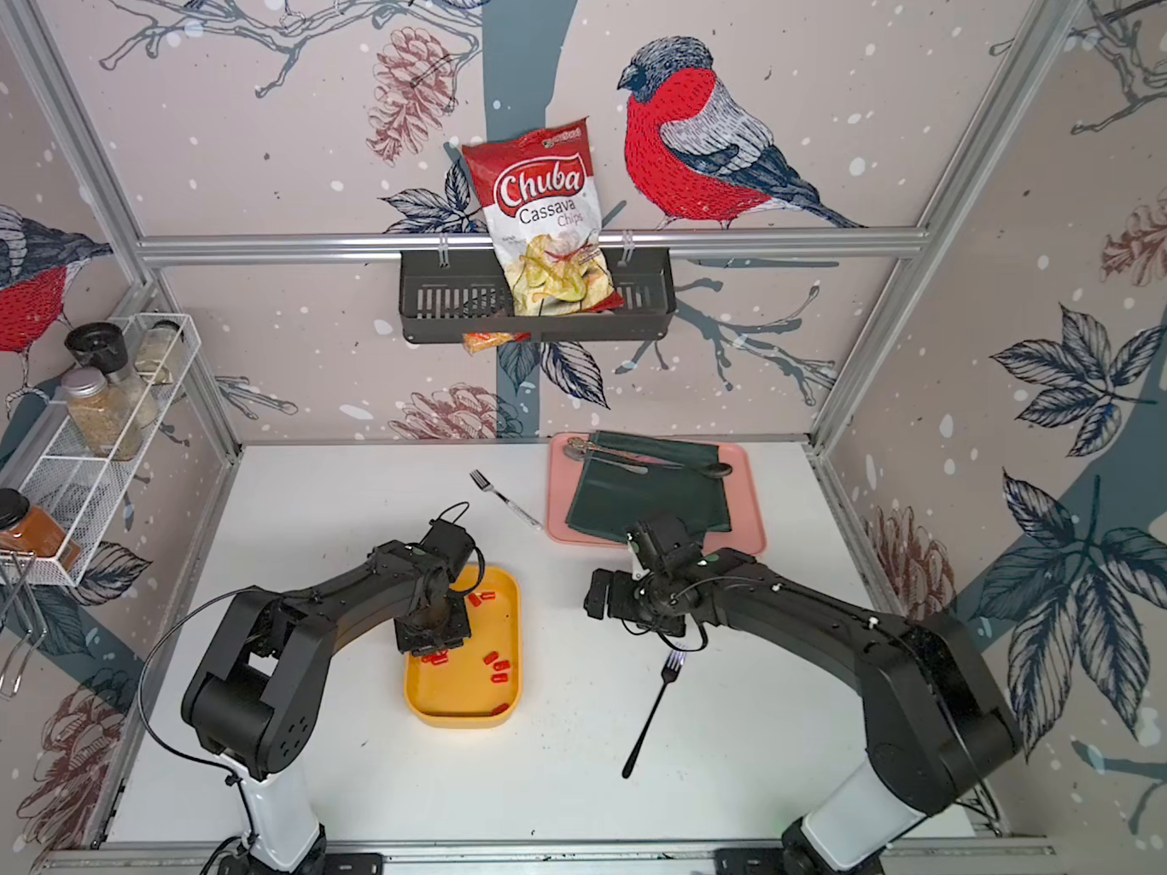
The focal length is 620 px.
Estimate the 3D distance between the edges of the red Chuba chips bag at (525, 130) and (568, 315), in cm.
25.0
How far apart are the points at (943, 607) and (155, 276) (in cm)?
132.3
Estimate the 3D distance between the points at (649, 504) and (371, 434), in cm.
56.7
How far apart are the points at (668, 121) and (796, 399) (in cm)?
61.1
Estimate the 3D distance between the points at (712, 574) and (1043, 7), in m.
0.780
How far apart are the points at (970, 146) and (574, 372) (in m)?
0.646
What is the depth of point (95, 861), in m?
0.780
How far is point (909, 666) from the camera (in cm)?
46.3
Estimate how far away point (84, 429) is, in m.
0.739
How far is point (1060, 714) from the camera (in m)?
0.759
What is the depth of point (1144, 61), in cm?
64.5
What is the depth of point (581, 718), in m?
0.882
